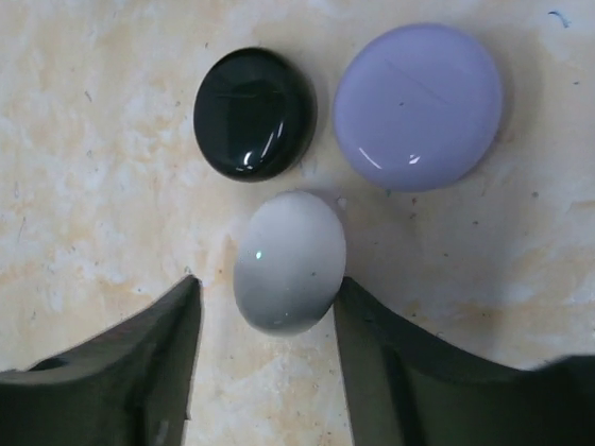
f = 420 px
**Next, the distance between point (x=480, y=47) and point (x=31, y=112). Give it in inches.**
9.8 in

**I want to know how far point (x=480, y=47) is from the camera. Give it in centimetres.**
11.3 cm

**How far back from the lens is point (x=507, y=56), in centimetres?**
12.4 cm

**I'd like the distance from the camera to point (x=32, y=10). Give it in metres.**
0.240 m

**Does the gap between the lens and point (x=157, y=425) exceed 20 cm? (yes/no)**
no

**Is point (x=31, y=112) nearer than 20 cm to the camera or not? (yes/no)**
no

